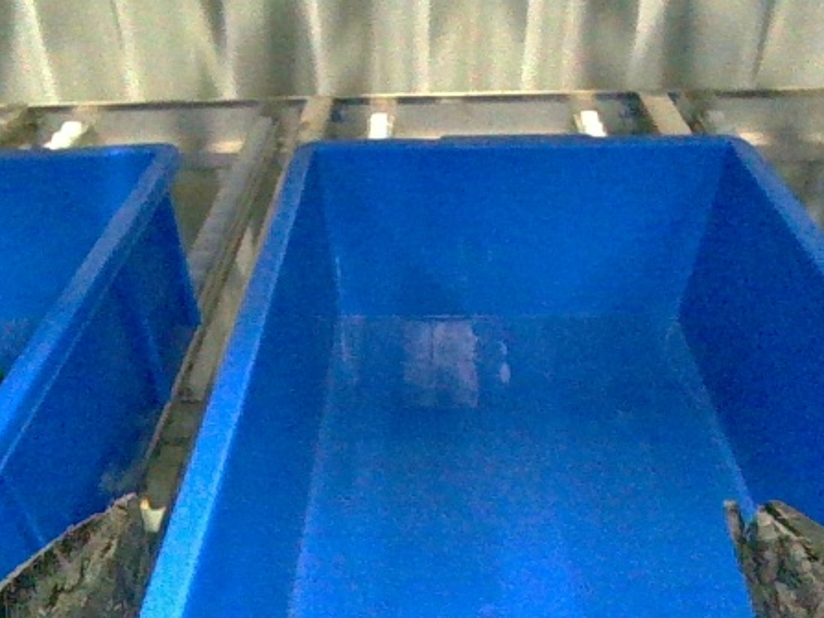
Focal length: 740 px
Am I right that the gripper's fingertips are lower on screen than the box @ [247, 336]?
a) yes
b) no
a
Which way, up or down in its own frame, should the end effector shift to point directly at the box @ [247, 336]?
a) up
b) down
b
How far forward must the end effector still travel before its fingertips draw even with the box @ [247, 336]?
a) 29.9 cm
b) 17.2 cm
a
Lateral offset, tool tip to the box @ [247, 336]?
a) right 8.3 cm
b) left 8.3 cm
b
